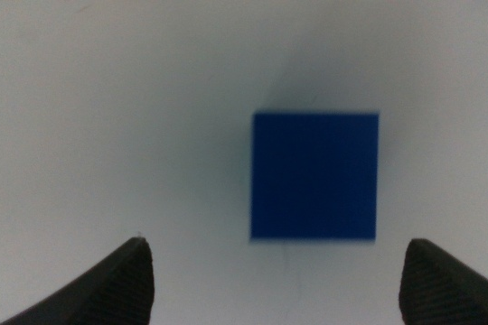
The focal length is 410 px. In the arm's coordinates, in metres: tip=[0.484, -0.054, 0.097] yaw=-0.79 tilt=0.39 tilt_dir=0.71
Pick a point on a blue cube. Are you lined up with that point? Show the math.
Blue cube: at (314, 149)
Where the gripper would land: (260, 233)
Error right in the picture ≈ 0.022 m
Error up in the picture ≈ 0.041 m
Picture right, in the arm's axes = (cos(yaw), sin(yaw)) = (cos(-0.79), sin(-0.79)) = (0.704, -0.710)
Picture up, in the arm's axes = (-sin(yaw), cos(yaw)) = (0.710, 0.704)
Move = error right × picture right + error up × picture up = 0.022 × (0.704, -0.710) + 0.041 × (0.710, 0.704) = (0.045, 0.013) m
Goal = tip + move = (0.484, -0.054) + (0.045, 0.013) = (0.529, -0.041) m
Length of the move = √(0.045² + 0.013²) = 0.047 m
Lined up (within 0.02 m)? 0.047 ≥ 0.02, so no
